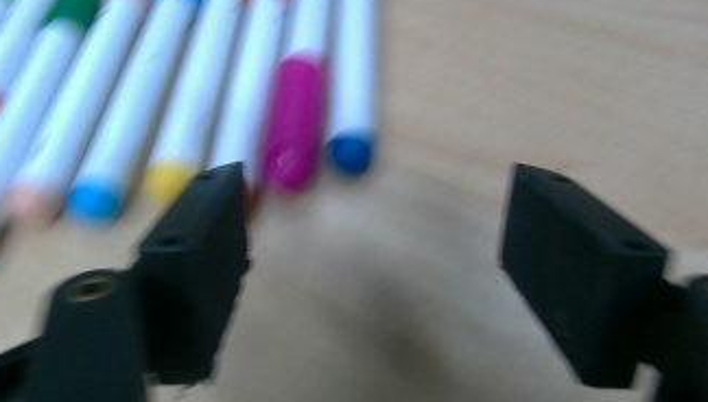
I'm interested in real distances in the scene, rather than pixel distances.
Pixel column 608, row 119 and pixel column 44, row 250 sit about 191mm from each other.
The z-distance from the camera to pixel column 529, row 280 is 92mm.
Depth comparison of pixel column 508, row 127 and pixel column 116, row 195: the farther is pixel column 508, row 127.
